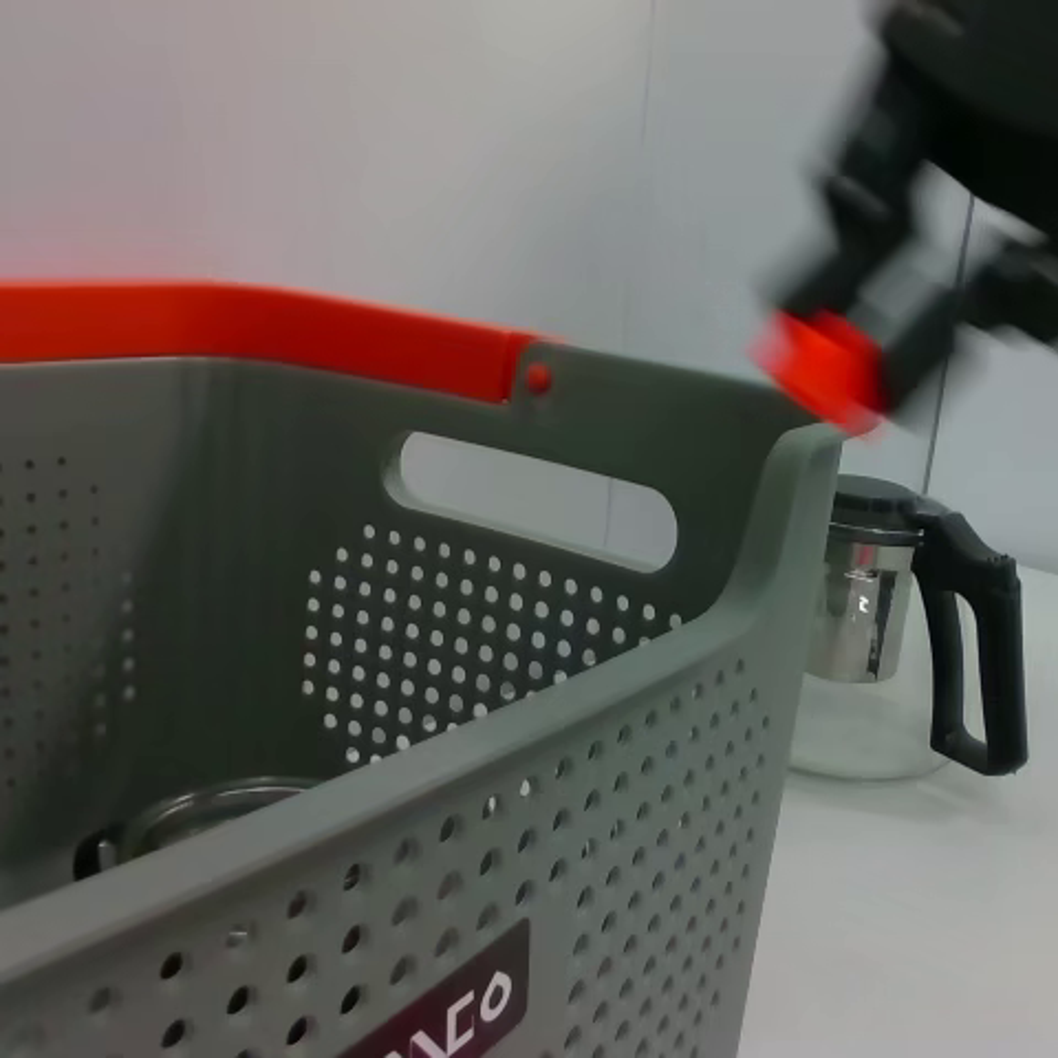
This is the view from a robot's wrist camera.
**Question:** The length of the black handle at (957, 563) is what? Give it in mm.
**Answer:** 109 mm.

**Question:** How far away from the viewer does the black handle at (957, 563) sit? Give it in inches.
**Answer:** 21.7 in.

